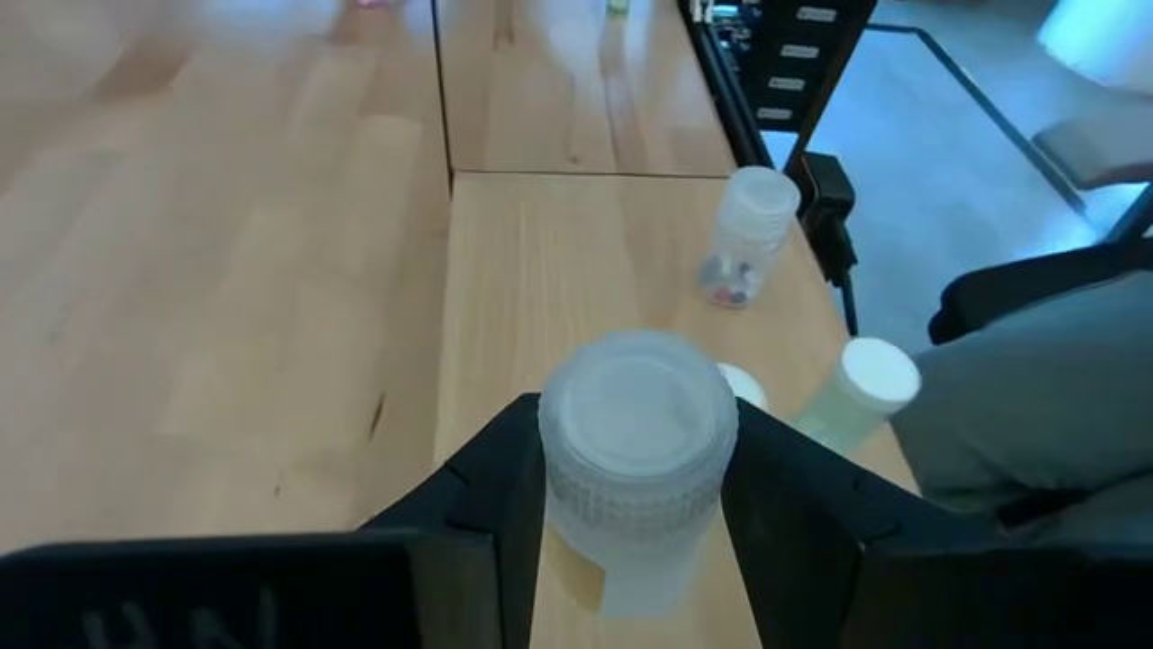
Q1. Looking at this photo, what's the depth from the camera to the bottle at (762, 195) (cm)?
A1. 25.2 centimeters

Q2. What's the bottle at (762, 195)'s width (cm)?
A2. 3.0 centimeters

